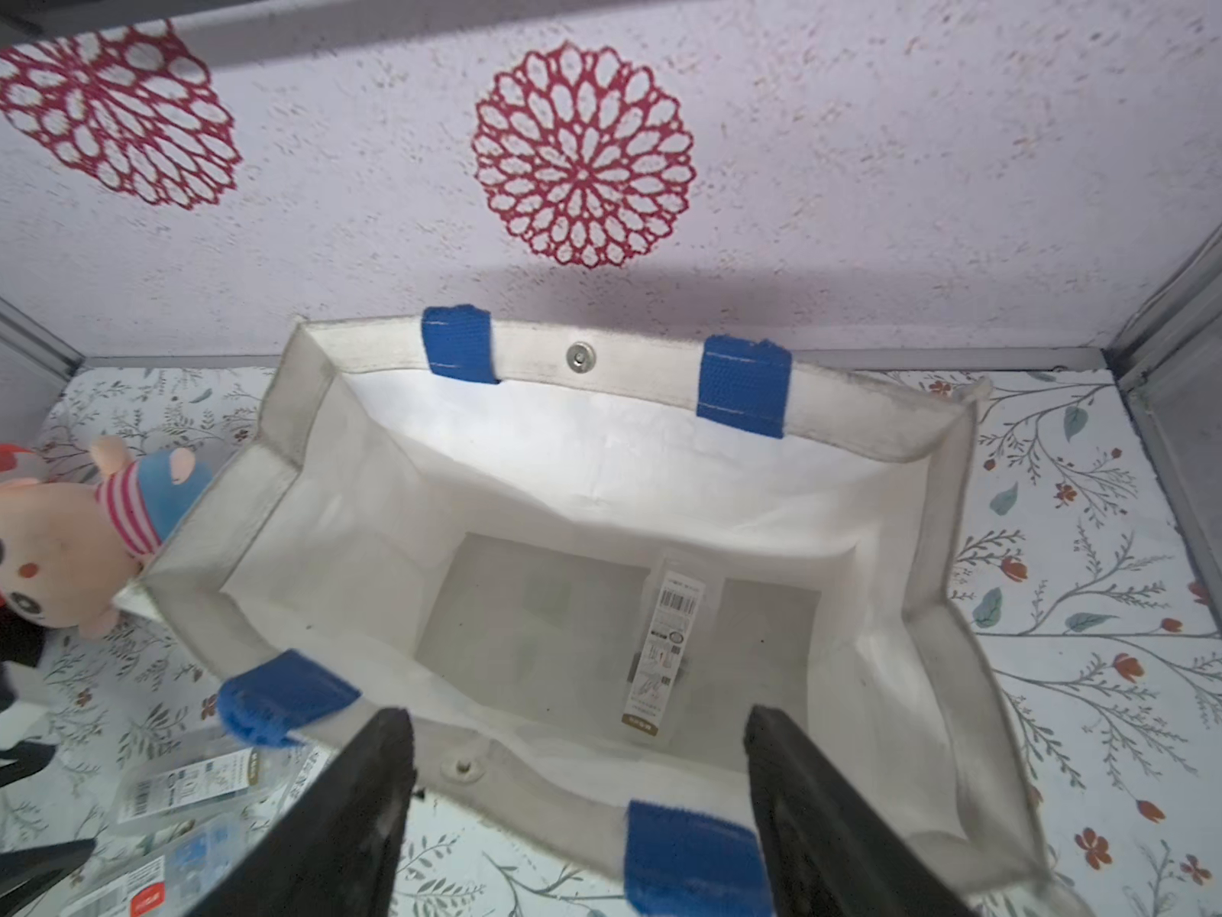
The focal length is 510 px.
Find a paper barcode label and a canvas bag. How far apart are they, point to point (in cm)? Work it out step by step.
Paper barcode label: pixel (680, 594), depth ≈ 31.2 cm
Canvas bag: pixel (543, 450), depth ≈ 28.2 cm
Difference in the image plane ≈ 11.5 cm
Depth difference = 31.2 - 28.2 = 3.0 cm
Distance = √(difference in the image plane² + depth difference²) = √(11.5² + 3.0²) = 11.9 cm
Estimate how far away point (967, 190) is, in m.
0.365
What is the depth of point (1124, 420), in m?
0.397
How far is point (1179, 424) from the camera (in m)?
0.422
